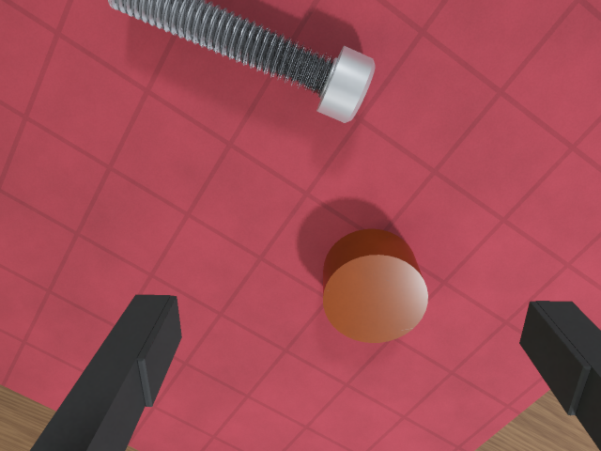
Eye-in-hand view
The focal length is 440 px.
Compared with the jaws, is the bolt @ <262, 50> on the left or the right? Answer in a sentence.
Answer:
To center on the bolt @ <262, 50>, the arm must translate left.
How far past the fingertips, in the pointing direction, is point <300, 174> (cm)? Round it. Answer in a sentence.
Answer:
The gripper's remaining advance to be level with point <300, 174> is 14 cm.
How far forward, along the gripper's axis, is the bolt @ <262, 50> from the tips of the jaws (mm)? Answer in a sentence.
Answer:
Projected onto the approach axis, the distance from the fingertips to the bolt @ <262, 50> comes to 123 mm.
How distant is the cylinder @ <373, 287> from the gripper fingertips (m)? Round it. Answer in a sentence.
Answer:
The gap between the jaw tips and the cylinder @ <373, 287> is about 0.13 m.
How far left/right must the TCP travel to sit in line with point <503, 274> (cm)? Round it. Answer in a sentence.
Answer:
The lateral shift required before the jaws line up with point <503, 274> is 10 cm to the right.
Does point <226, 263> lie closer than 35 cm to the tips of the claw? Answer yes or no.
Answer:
Yes
